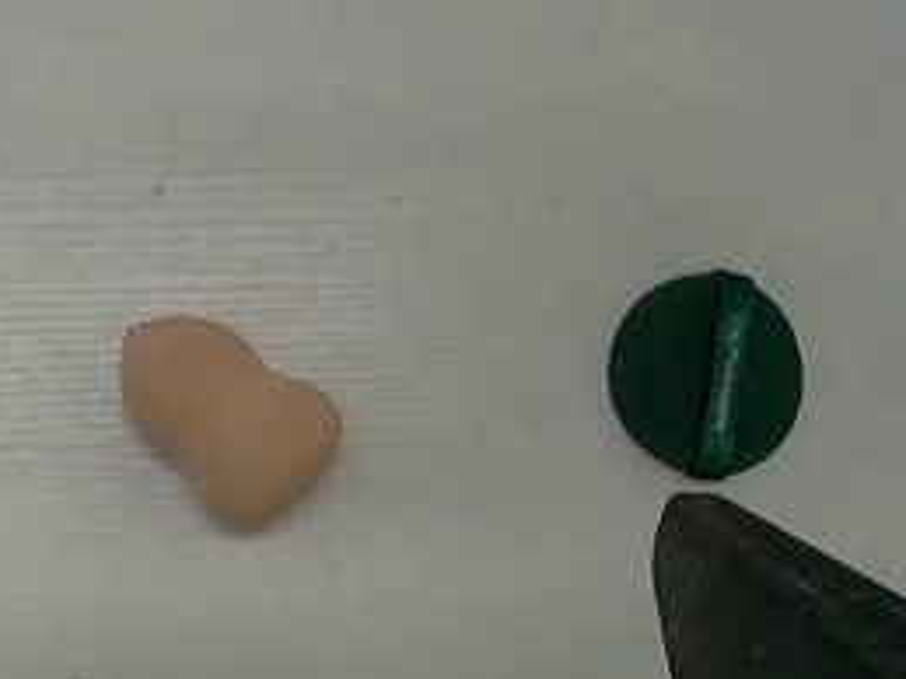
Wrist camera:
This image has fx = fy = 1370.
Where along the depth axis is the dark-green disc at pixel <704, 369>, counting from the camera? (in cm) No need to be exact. approximately 35 centimeters
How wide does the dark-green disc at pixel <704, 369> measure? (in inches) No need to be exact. approximately 2 inches
